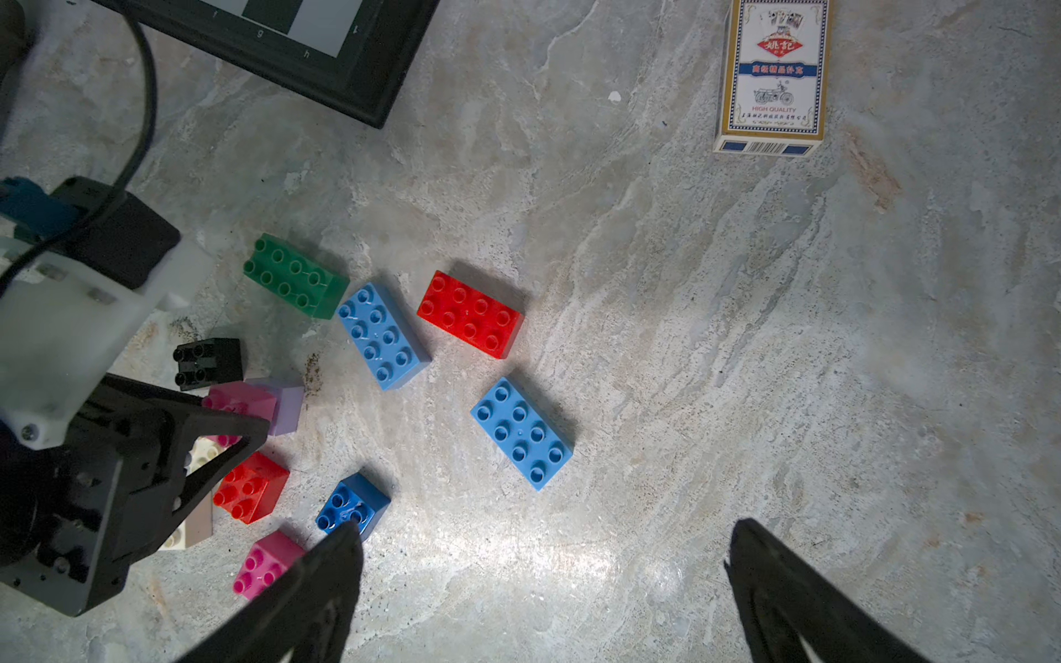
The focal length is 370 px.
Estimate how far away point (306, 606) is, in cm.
7.6
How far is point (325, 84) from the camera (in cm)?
24.4
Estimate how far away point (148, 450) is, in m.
0.16
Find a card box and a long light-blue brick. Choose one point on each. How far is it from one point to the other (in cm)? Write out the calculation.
Card box: pixel (770, 80), depth ≈ 22.6 cm
Long light-blue brick: pixel (521, 432), depth ≈ 23.0 cm
Difference in the image plane ≈ 25.1 cm
Depth difference = 23.0 - 22.6 = 0.4 cm
Total distance = √(difference in the image plane² + depth difference²) = √(25.1² + 0.4²) = 25.1 cm
